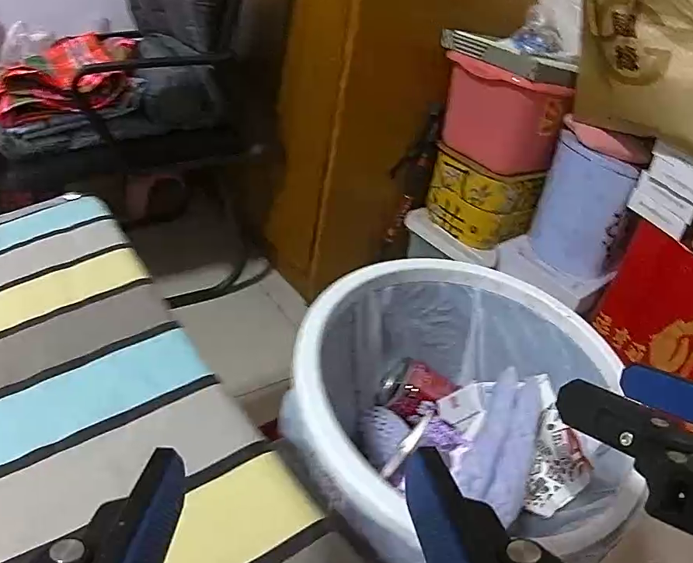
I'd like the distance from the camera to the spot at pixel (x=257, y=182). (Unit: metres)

1.067

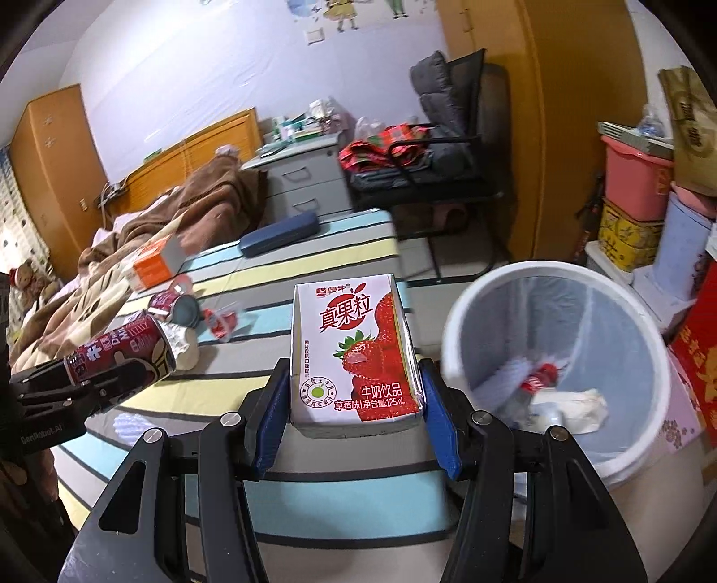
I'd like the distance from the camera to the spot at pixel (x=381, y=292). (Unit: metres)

0.124

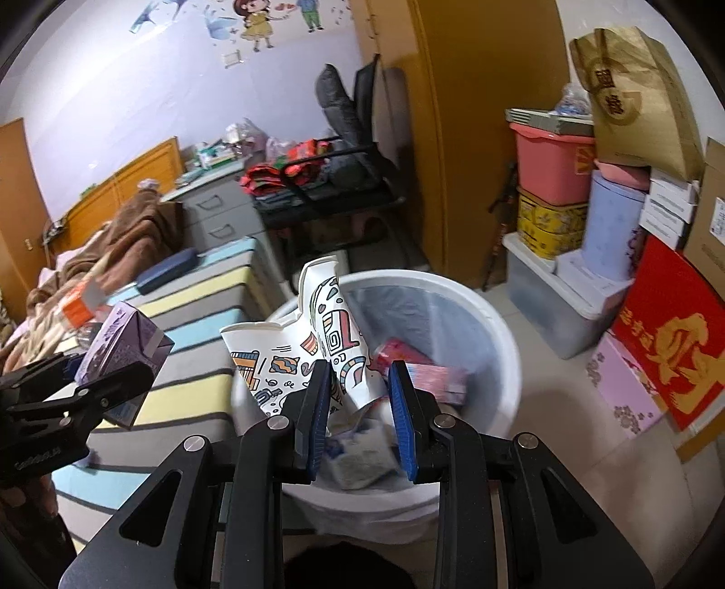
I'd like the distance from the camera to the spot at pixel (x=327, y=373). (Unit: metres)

0.106

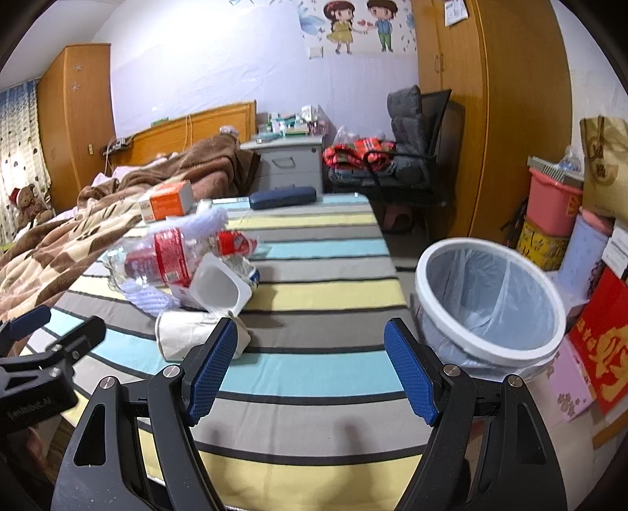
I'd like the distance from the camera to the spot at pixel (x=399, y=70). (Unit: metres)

1.079

